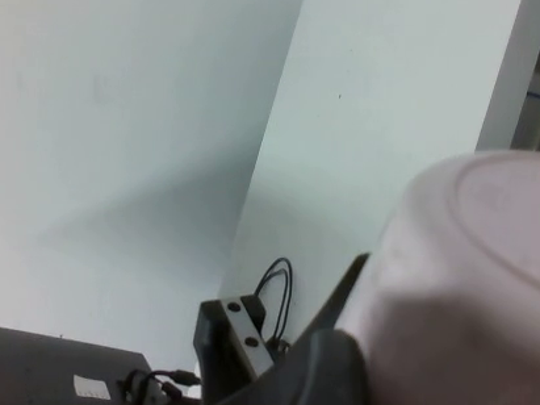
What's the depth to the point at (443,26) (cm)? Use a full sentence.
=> The point at (443,26) sits 78.3 centimetres from the camera.
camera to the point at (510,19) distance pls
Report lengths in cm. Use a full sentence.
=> The point at (510,19) has a depth from the camera of 67.7 centimetres.
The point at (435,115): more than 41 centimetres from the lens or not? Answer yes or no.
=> yes
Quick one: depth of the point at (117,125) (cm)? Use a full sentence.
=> The point at (117,125) lies at roughly 129.7 centimetres from the camera.
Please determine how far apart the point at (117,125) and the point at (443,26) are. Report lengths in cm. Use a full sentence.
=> The point at (117,125) and the point at (443,26) are 66.6 centimetres apart.
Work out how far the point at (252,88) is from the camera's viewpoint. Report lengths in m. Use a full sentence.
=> The z-distance from the camera to the point at (252,88) is 1.360 metres.
